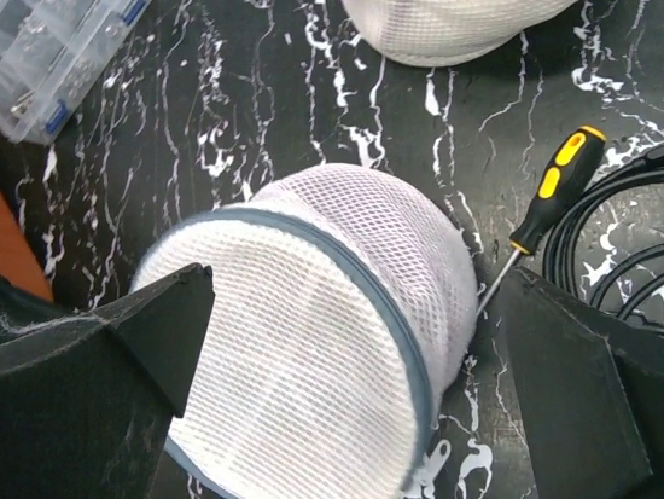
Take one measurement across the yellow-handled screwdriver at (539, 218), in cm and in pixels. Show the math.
Physical size ~ 13.3 cm
Endpoints: (480, 314), (596, 129)
Size in the image = sqrt((596 - 480)**2 + (314 - 129)**2) = 218 px
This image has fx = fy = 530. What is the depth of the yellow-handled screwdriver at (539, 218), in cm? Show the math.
Depth = focal length * physical size / size in the image = 530 * 13.3 / 218 = 32.3 cm
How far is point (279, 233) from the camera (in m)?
0.22
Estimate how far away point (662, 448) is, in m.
0.07
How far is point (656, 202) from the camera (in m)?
0.31
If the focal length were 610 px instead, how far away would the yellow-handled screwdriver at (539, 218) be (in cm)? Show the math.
Depth = focal length * physical size / size in the image = 610 * 13.3 / 218 = 37.2 cm
